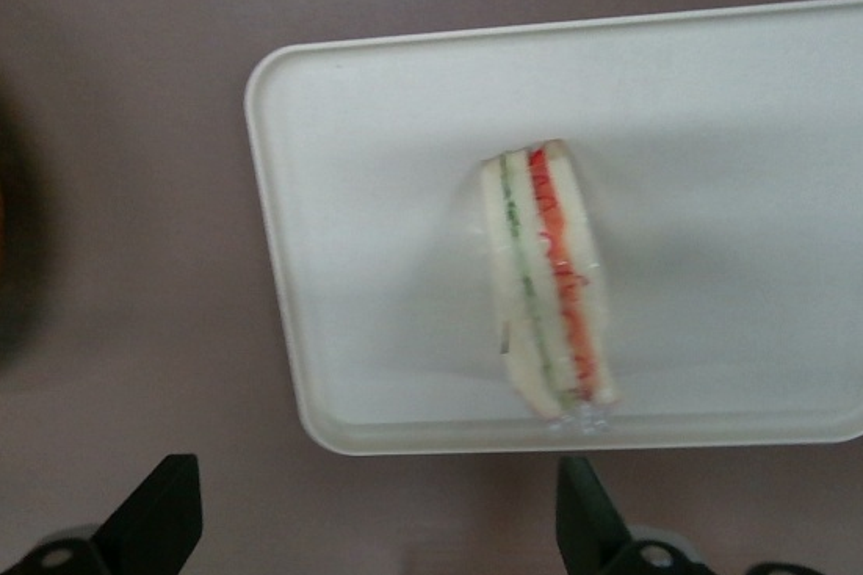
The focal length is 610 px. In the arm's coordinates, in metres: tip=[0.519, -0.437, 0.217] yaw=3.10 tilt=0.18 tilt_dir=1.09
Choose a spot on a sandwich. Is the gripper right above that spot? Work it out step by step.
Sandwich: pixel (550, 278)
Where the gripper would land: (433, 239)
Gap right in the picture ≈ 0.064 m
Gap up in the picture ≈ -0.006 m
Picture right, in the arm's axes = (cos(yaw), sin(yaw)) = (cos(3.10), sin(3.10)) = (-0.999, 0.042)
Picture up, in the arm's axes = (-sin(yaw), cos(yaw)) = (-0.042, -0.999)
Move = gap right * picture right + gap up * picture up = 0.064 * (-0.999, 0.042) + (-0.006) * (-0.042, -0.999) = (-0.064, 0.009) m
New position = tip + move = (0.519, -0.437) + (-0.064, 0.009) = (0.455, -0.428) m
Length of the move = sqrt((-0.064)^2 + 0.009^2) = 0.065 m
Lined up (within 0.02 m)? 0.065 >= 0.02, so no
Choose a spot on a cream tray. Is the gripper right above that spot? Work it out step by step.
Cream tray: pixel (274, 196)
Where the gripper would land: (433, 239)
Gap right in the picture ≈ -0.095 m
Gap up in the picture ≈ 0.026 m
Picture right, in the arm's axes = (cos(yaw), sin(yaw)) = (cos(3.10), sin(3.10)) = (-0.999, 0.042)
Picture up, in the arm's axes = (-sin(yaw), cos(yaw)) = (-0.042, -0.999)
Move = gap right * picture right + gap up * picture up = -0.095 * (-0.999, 0.042) + 0.026 * (-0.042, -0.999) = (0.094, -0.030) m
New position = tip + move = (0.519, -0.437) + (0.094, -0.030) = (0.613, -0.467) m
Length of the move = sqrt(0.094^2 + (-0.030)^2) = 0.099 m
Lined up (within 0.02 m)? 0.099 >= 0.02, so no
